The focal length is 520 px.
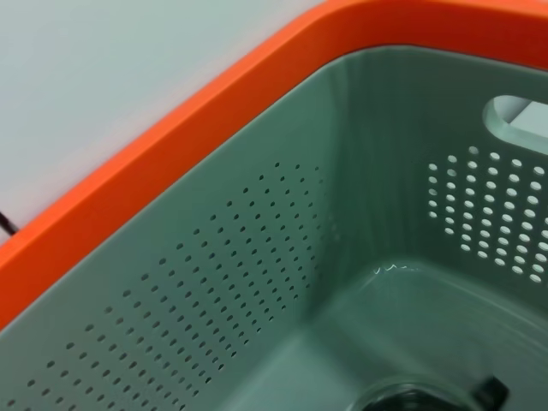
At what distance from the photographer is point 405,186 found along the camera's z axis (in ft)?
0.972

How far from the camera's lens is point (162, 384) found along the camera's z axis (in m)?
0.274

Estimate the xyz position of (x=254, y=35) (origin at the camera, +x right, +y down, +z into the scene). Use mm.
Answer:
(-6, -72, 218)

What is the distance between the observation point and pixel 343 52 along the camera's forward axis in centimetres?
23.5

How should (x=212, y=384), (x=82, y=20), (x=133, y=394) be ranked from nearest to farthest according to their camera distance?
(x=82, y=20), (x=133, y=394), (x=212, y=384)

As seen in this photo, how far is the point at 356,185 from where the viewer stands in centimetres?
29.4

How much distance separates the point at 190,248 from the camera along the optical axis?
0.239 m

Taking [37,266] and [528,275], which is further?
[528,275]

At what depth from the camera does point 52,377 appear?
22.1cm

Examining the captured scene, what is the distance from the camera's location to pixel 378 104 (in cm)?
25.5

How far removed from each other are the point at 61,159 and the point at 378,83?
14.4 centimetres

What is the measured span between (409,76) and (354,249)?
127 mm

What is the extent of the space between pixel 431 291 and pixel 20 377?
0.238m

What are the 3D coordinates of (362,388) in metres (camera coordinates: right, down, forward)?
(0.055, 0.105, 0.309)

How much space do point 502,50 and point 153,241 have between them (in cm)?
15.9

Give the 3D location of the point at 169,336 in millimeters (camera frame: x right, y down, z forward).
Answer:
(-49, 63, 258)

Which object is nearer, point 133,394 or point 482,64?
point 482,64

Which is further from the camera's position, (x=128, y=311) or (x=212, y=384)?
(x=212, y=384)

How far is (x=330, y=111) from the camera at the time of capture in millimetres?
253

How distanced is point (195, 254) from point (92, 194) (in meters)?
0.065

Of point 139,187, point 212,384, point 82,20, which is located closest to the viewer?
point 82,20

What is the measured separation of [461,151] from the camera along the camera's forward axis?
10.08 inches
